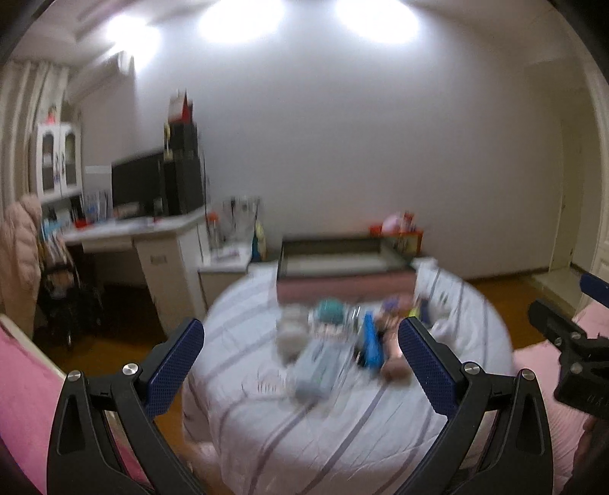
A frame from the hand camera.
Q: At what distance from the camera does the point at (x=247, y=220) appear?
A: ~5.1 feet.
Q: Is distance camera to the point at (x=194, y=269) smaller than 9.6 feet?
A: Yes.
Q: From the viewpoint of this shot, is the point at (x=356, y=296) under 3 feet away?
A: Yes.
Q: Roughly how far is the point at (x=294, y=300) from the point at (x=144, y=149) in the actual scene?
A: ~5.7 feet.
